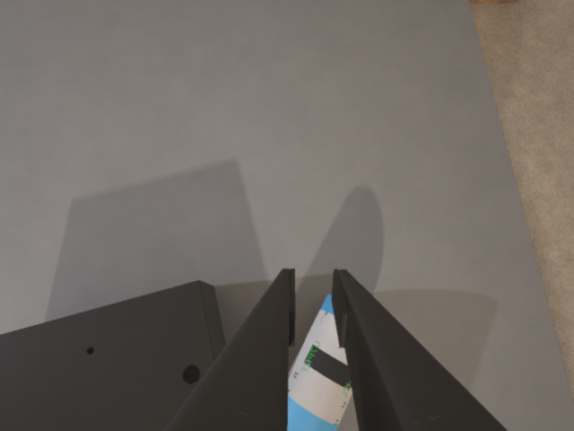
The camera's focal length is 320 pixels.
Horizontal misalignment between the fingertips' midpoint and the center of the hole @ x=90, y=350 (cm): 17 centimetres
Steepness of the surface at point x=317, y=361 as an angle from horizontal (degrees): 28°
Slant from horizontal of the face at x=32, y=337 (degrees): 0°
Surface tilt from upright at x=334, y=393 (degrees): 70°
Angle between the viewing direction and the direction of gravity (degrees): 18°
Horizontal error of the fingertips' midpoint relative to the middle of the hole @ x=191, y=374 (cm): 10 centimetres
